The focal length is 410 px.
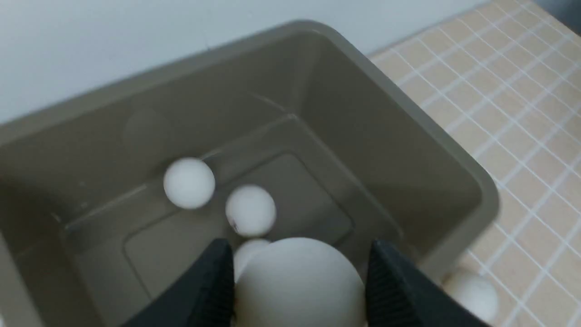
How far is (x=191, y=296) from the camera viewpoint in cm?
8.4

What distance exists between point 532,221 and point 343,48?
263 millimetres

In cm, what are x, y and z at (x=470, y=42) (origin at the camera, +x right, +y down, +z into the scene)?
(25.1, -17.9, 58.3)

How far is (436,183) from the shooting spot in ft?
1.112

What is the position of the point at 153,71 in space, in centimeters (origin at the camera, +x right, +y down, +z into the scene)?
(-10.2, -7.1, 30.3)

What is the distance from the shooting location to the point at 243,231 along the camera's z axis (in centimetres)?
32.3

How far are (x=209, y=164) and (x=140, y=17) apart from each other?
146mm

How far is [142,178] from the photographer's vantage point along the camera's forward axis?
344 millimetres

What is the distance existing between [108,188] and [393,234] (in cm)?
24.6

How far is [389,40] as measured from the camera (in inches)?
20.21

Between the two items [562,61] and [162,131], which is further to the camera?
[562,61]

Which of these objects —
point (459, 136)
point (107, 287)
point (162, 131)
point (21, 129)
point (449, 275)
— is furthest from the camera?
point (459, 136)

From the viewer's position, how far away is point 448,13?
567 mm

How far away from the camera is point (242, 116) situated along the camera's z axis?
0.379 meters

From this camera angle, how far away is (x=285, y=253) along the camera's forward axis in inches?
4.38

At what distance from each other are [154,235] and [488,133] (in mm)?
385

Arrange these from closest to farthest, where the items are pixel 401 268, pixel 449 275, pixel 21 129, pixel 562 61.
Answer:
pixel 401 268
pixel 21 129
pixel 449 275
pixel 562 61

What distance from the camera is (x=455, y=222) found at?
312mm

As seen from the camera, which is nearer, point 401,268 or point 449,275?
point 401,268

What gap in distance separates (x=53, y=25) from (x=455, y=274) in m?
0.342

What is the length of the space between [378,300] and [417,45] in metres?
0.519

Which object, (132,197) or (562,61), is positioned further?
(562,61)

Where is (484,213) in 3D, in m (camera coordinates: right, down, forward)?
(0.138, 0.033, 0.297)
